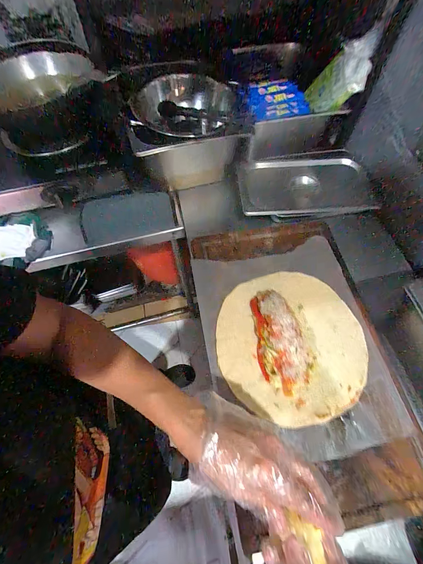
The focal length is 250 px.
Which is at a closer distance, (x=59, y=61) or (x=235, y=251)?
(x=235, y=251)

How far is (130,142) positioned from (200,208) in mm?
235

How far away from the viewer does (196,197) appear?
0.671m

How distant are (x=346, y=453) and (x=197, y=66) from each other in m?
0.820

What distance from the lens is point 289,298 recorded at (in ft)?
1.550

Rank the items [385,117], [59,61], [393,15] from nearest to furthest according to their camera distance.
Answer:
[393,15]
[385,117]
[59,61]

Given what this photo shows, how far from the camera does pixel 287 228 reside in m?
0.553

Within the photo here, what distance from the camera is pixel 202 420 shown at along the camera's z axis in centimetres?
25.3

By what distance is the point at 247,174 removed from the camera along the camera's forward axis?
0.642m

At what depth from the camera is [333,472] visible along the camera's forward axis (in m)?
0.361

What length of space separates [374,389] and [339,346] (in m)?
0.082

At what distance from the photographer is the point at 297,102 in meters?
0.623

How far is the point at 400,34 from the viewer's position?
0.459 meters

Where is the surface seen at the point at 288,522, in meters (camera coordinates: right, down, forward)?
(0.071, 0.223, 0.231)

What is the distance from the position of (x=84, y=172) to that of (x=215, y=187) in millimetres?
317

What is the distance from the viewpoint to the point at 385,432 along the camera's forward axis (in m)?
0.386

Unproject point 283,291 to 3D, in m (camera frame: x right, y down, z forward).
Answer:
(0.137, 0.017, 0.475)

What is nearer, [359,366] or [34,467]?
[34,467]

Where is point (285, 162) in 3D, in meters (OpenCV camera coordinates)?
(0.184, -0.300, 0.623)

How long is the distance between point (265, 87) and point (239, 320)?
0.580m

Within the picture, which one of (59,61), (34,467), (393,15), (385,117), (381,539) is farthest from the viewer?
(59,61)

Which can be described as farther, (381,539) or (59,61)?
(59,61)

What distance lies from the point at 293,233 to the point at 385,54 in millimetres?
379
